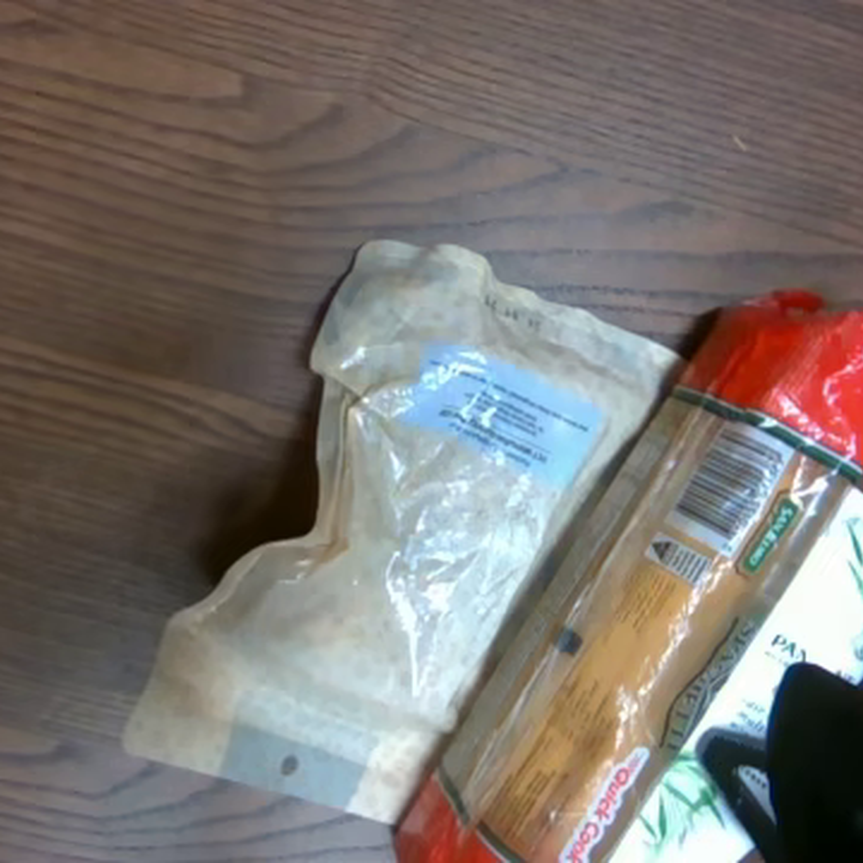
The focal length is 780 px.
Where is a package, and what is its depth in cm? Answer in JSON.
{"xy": [490, 391], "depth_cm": 28.1}
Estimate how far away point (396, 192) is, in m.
0.310
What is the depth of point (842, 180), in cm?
31.5
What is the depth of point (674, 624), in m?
0.274
